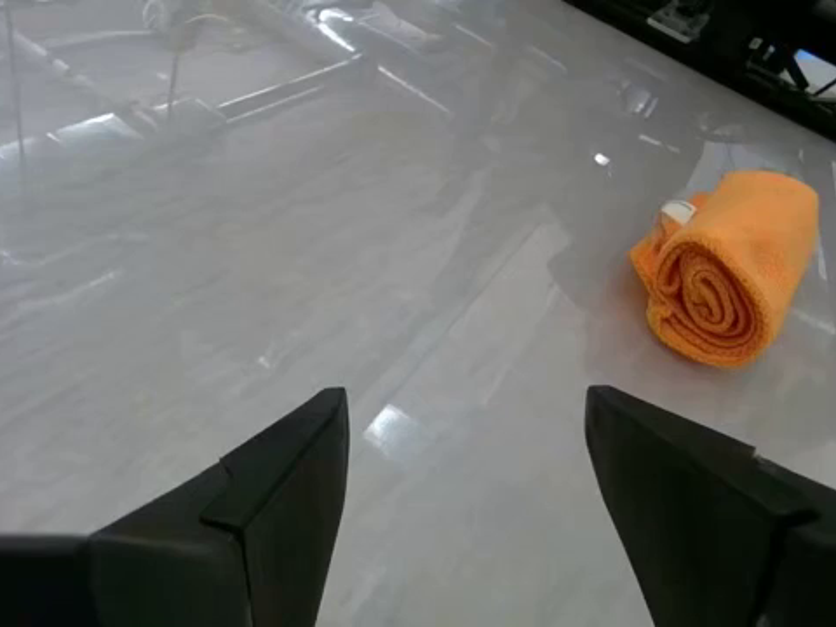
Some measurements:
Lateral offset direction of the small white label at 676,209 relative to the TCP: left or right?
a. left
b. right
b
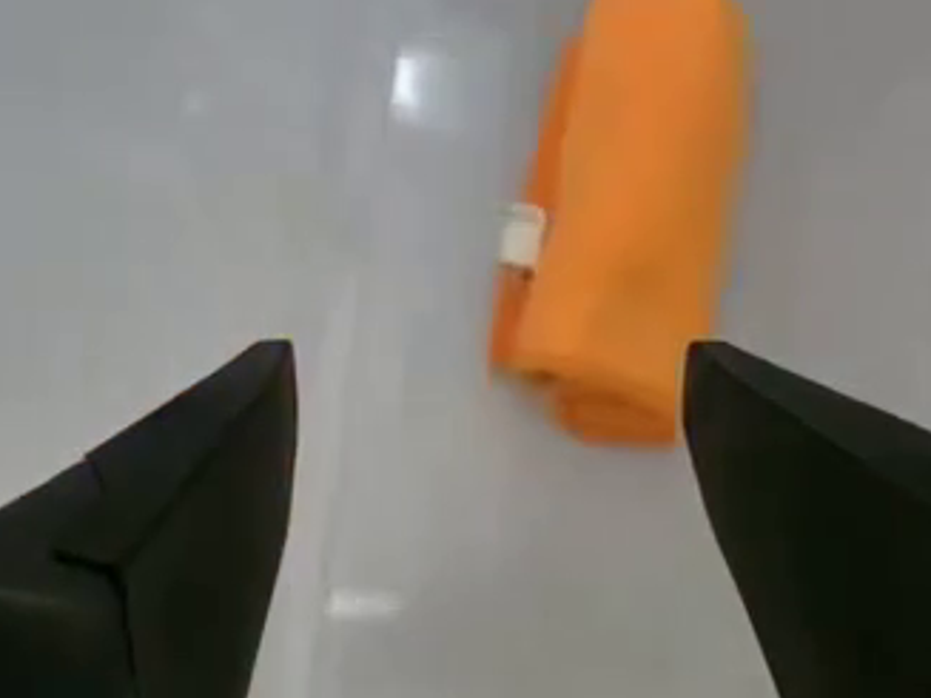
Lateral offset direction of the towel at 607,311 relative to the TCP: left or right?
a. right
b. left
a
